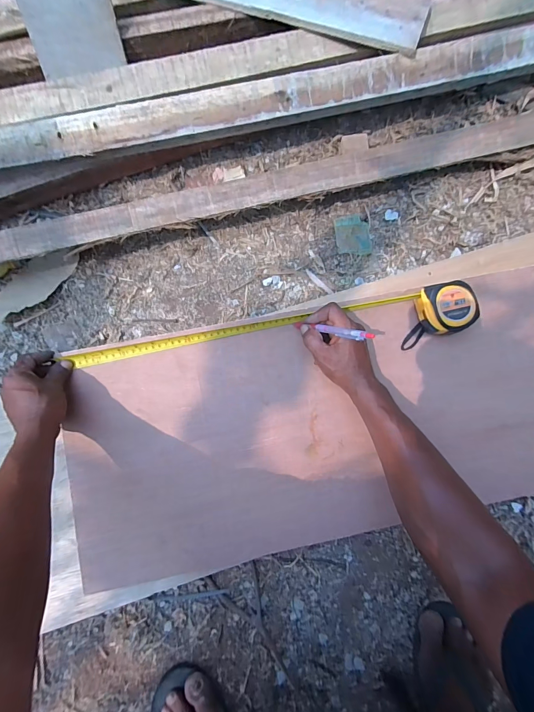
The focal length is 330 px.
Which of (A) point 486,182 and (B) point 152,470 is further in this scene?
(A) point 486,182

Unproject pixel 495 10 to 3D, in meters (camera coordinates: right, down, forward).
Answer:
(0.393, -0.595, 0.574)

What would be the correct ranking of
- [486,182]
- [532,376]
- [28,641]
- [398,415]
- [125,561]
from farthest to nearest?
[486,182], [532,376], [125,561], [398,415], [28,641]

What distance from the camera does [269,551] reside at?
487 mm

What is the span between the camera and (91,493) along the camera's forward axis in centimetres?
47.5

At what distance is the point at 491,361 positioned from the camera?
520 mm

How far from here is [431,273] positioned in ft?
1.783

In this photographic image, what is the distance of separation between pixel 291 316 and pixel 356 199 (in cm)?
28.7

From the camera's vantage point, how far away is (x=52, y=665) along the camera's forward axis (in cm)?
47.8

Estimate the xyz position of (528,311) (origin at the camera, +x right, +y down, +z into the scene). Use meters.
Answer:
(0.417, -0.070, 0.530)

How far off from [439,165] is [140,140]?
495mm

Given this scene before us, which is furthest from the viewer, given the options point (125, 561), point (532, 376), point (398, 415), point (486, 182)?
point (486, 182)

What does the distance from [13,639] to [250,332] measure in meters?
0.389

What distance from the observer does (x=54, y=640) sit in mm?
483

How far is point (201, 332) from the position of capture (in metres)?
0.501

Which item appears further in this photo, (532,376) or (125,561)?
(532,376)

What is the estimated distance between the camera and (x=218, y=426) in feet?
1.626

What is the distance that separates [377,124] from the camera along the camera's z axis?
63.7 cm

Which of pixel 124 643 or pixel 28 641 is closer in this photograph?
pixel 28 641

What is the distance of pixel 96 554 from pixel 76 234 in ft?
1.557

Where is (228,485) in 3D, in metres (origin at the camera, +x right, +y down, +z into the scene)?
(-0.057, 0.190, 0.489)

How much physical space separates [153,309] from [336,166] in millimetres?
390

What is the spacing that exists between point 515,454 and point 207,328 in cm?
50.8
